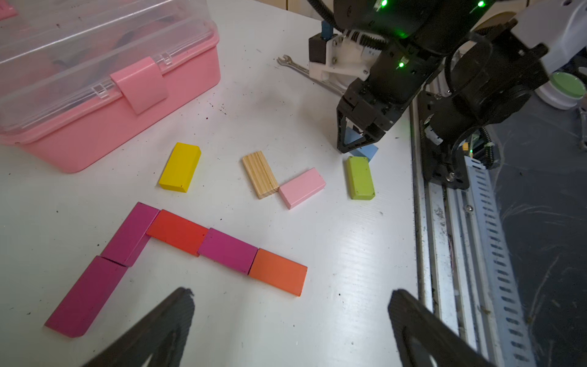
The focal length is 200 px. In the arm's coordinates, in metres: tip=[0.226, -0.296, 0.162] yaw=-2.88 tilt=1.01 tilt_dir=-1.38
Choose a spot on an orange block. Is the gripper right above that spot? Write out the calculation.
Orange block: at (276, 270)
Spot straight below the gripper: (277, 305)
Offset right in the image ~ -0.003 m
Offset up in the image ~ 0.031 m
Image right, in the arm's axes = (cos(yaw), sin(yaw)) = (cos(-2.88), sin(-2.88)) = (-0.966, -0.259)
Image up, in the arm's axes = (-sin(yaw), cos(yaw)) = (0.259, -0.966)
Move = offset right * image right + offset up * image up = -0.003 * (-0.966, -0.259) + 0.031 * (0.259, -0.966) = (0.011, -0.029) m
New position = tip + move = (0.226, -0.296) + (0.011, -0.029) = (0.237, -0.325) m
Length of the move = sqrt(0.011**2 + (-0.029)**2) = 0.031 m
Lined up (within 0.02 m)? 0.031 >= 0.02, so no
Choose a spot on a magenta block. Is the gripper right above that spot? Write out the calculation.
Magenta block: at (227, 250)
Spot straight below the gripper: (277, 305)
Offset right in the image ~ -0.058 m
Offset up in the image ~ 0.050 m
Image right, in the arm's axes = (cos(yaw), sin(yaw)) = (cos(-2.88), sin(-2.88)) = (-0.966, -0.259)
Image up, in the arm's axes = (-sin(yaw), cos(yaw)) = (0.259, -0.966)
Move = offset right * image right + offset up * image up = -0.058 * (-0.966, -0.259) + 0.050 * (0.259, -0.966) = (0.069, -0.033) m
New position = tip + move = (0.226, -0.296) + (0.069, -0.033) = (0.295, -0.329) m
Length of the move = sqrt(0.069**2 + (-0.033)**2) = 0.076 m
Lined up (within 0.02 m)? 0.076 >= 0.02, so no
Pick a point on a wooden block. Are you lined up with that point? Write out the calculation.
Wooden block: at (255, 163)
Spot straight below the gripper: (277, 305)
Offset right in the image ~ -0.035 m
Offset up in the image ~ 0.155 m
Image right, in the arm's axes = (cos(yaw), sin(yaw)) = (cos(-2.88), sin(-2.88)) = (-0.966, -0.259)
Image up, in the arm's axes = (-sin(yaw), cos(yaw)) = (0.259, -0.966)
Move = offset right * image right + offset up * image up = -0.035 * (-0.966, -0.259) + 0.155 * (0.259, -0.966) = (0.074, -0.141) m
New position = tip + move = (0.226, -0.296) + (0.074, -0.141) = (0.300, -0.437) m
Length of the move = sqrt(0.074**2 + (-0.141)**2) = 0.159 m
Lined up (within 0.02 m)? 0.159 >= 0.02, so no
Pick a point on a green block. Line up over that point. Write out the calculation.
Green block: at (361, 190)
Spot straight below the gripper: (277, 305)
Offset right in the image ~ 0.111 m
Offset up in the image ~ 0.128 m
Image right, in the arm's axes = (cos(yaw), sin(yaw)) = (cos(-2.88), sin(-2.88)) = (-0.966, -0.259)
Image up, in the arm's axes = (-sin(yaw), cos(yaw)) = (0.259, -0.966)
Move = offset right * image right + offset up * image up = 0.111 * (-0.966, -0.259) + 0.128 * (0.259, -0.966) = (-0.074, -0.152) m
New position = tip + move = (0.226, -0.296) + (-0.074, -0.152) = (0.152, -0.448) m
Length of the move = sqrt((-0.074)**2 + (-0.152)**2) = 0.169 m
Lined up already (within 0.02 m)? 0.169 >= 0.02, so no
